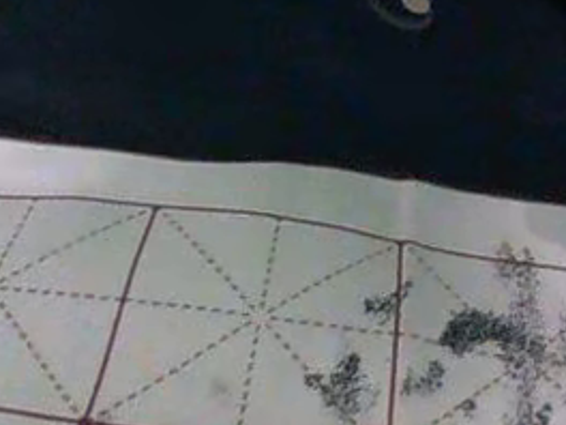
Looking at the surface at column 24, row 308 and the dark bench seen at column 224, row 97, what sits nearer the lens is the surface at column 24, row 308.
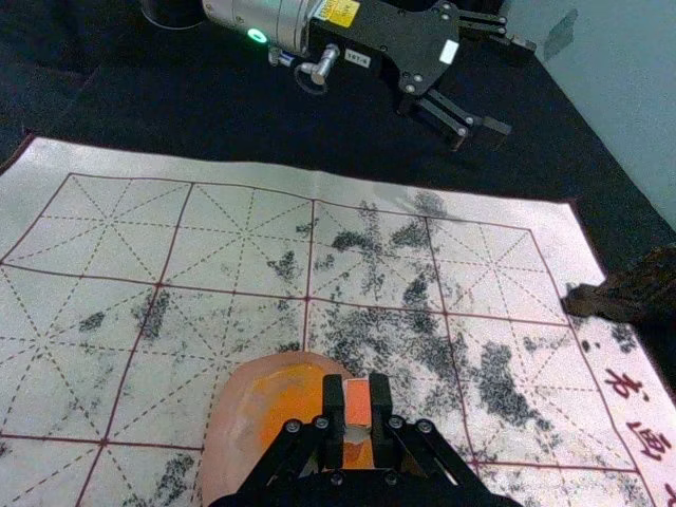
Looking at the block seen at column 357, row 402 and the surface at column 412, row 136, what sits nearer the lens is the block seen at column 357, row 402.
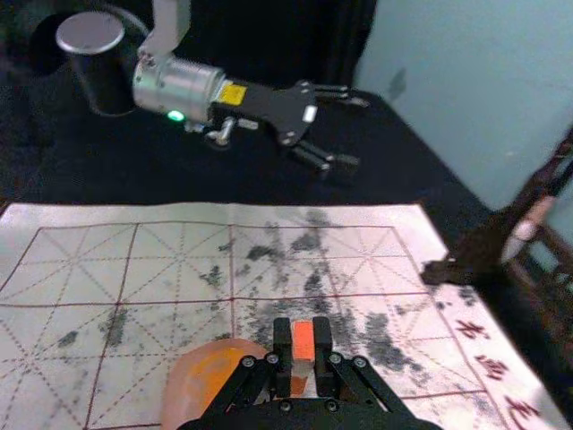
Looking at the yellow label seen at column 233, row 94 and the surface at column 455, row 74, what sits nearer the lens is the yellow label seen at column 233, row 94.
